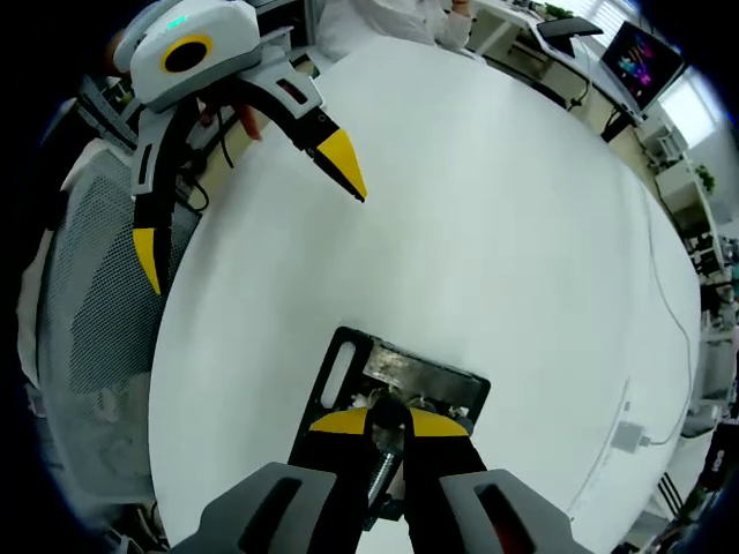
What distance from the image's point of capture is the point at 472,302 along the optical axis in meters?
0.20

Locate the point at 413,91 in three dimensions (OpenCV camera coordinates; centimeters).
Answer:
(4.1, -26.2, 23.8)

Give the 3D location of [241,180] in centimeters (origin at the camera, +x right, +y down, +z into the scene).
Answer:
(-14.5, -11.6, 20.3)

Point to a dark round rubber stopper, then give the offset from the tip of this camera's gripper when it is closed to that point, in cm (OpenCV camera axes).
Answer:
[387, 413], offset (-0.1, -0.1, -1.2)

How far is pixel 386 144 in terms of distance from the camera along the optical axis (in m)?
0.22

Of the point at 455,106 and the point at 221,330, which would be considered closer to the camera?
the point at 221,330

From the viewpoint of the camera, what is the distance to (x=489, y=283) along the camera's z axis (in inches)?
7.95

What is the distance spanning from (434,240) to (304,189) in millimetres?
128

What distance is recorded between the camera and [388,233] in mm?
203

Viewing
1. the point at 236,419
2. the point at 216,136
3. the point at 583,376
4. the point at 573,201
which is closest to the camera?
the point at 236,419

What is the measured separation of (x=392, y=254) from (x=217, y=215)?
17.9 centimetres

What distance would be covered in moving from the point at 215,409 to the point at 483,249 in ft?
0.95

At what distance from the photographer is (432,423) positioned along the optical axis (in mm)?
89

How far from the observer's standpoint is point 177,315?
17.9 cm

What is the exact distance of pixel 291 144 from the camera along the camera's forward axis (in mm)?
213

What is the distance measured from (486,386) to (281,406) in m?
0.17

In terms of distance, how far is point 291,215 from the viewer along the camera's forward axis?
20.0cm
